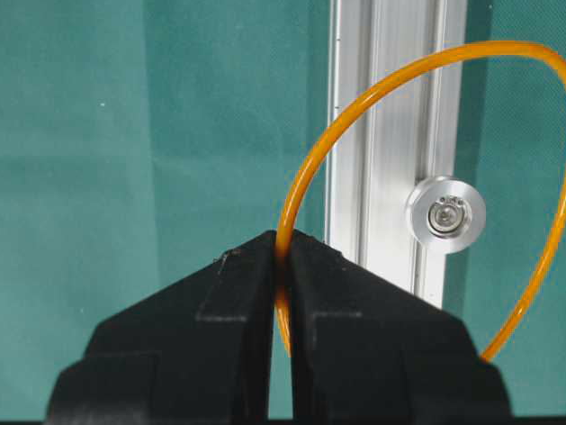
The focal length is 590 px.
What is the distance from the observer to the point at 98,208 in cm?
31.0

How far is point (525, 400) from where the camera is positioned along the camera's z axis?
14.51 inches

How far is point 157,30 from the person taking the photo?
0.287 metres

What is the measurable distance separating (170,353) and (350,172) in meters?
0.218

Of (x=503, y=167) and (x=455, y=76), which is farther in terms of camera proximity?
(x=503, y=167)

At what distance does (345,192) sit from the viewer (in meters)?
0.285

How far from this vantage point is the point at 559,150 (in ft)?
1.031

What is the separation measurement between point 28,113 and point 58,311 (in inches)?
4.32

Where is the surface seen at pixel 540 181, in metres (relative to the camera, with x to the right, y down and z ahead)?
(0.140, -0.017, 0.319)

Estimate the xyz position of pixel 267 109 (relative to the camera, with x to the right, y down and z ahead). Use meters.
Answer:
(-0.008, -0.053, 0.300)

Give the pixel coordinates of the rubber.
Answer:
(307, 177)

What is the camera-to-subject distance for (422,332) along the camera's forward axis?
0.263 ft

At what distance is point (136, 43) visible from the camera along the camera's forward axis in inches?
11.34

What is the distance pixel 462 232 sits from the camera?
0.253 m

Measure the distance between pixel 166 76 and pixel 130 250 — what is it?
0.095 m

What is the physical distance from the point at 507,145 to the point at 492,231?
0.159 ft

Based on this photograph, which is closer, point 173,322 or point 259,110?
point 173,322

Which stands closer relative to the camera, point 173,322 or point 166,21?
point 173,322
